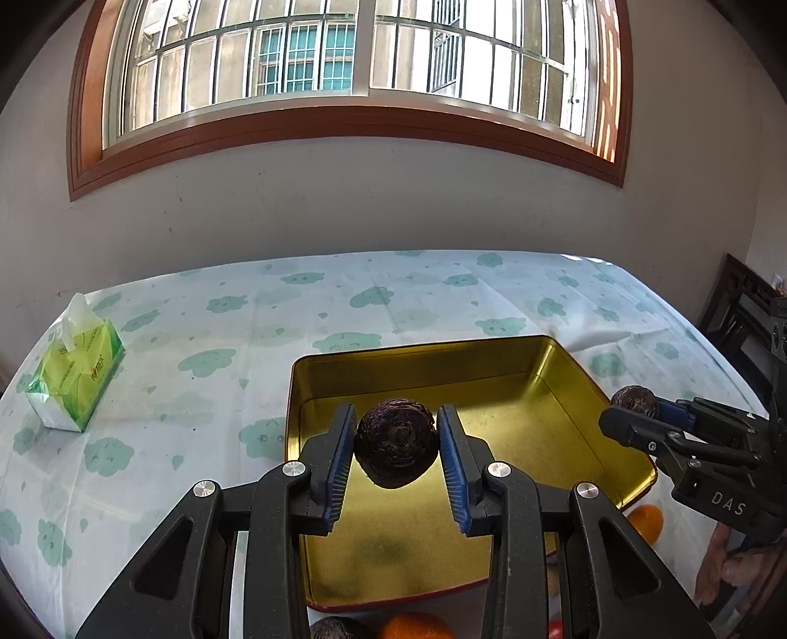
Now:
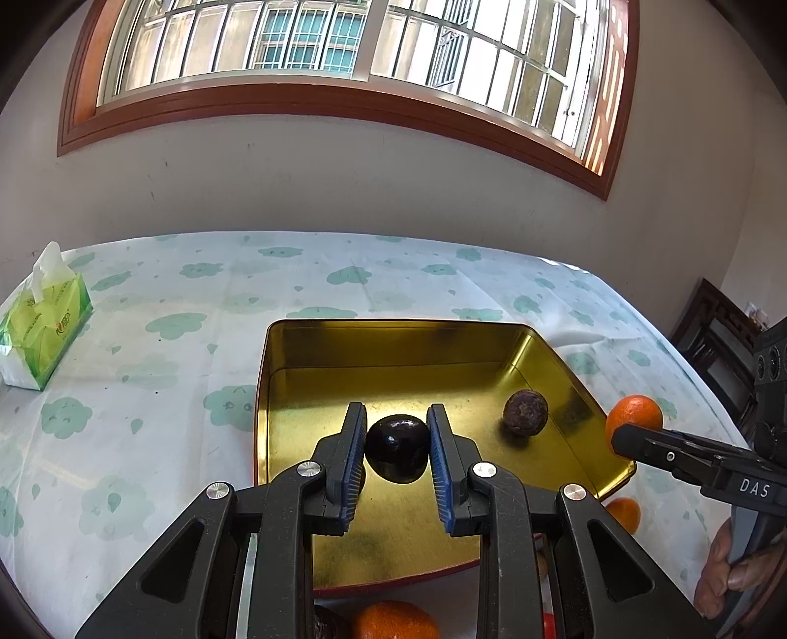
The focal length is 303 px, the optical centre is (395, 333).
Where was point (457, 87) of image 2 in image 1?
[459, 88]
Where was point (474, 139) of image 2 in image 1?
[483, 142]
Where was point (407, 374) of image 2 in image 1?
[432, 395]
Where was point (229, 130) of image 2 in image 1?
[238, 161]
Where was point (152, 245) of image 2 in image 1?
[176, 281]
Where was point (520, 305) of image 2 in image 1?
[543, 309]
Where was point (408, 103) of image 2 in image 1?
[411, 114]
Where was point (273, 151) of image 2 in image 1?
[285, 177]
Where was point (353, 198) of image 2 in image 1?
[370, 215]
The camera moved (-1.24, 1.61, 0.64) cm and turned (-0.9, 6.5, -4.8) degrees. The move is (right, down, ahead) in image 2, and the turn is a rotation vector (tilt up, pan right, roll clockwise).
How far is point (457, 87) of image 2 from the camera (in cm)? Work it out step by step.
Same point in image 1: (459, 88)
Lens distortion: too large to triangulate
Depth ≈ 64.7 cm
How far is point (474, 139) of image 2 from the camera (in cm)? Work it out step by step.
Same point in image 1: (483, 142)
Lens distortion: too large to triangulate
Depth ≈ 55.3 cm
